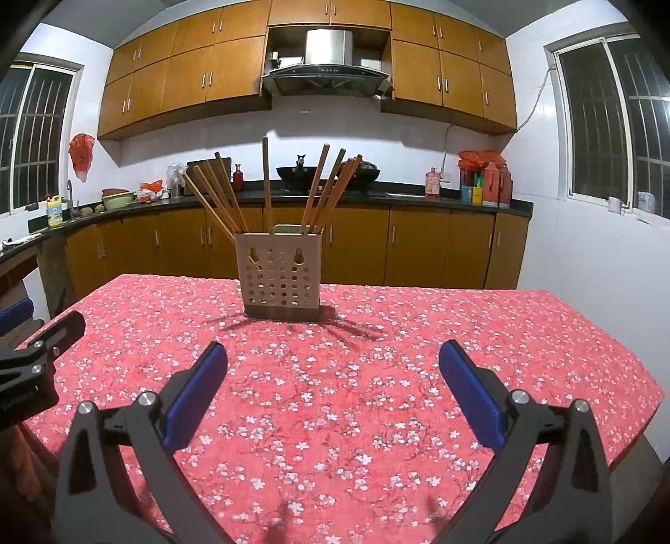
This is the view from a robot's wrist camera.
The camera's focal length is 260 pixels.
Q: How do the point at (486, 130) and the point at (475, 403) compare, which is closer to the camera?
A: The point at (475, 403).
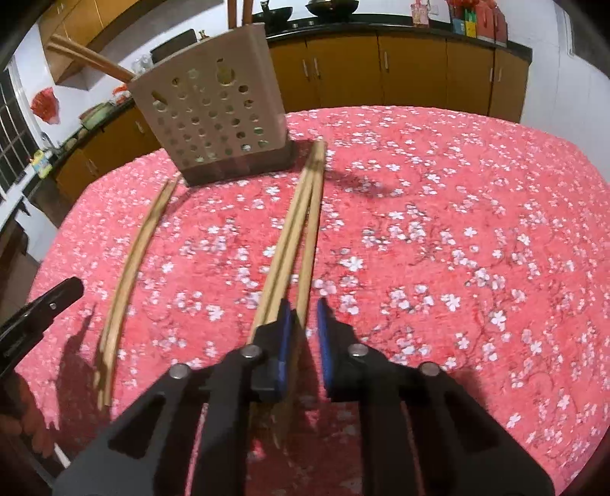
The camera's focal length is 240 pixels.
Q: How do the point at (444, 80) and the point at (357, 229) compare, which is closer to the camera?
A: The point at (357, 229).
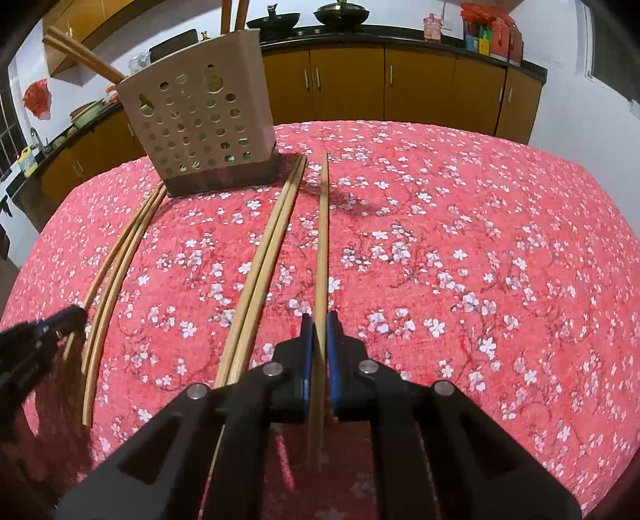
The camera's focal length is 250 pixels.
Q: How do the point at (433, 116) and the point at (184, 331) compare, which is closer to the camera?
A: The point at (184, 331).
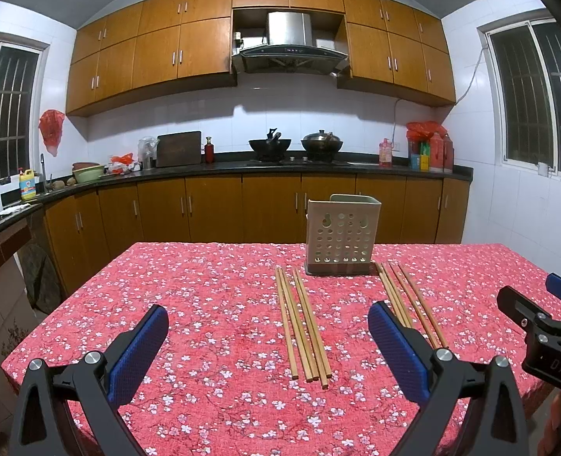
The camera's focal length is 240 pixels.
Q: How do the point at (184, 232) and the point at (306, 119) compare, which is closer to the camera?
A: The point at (184, 232).
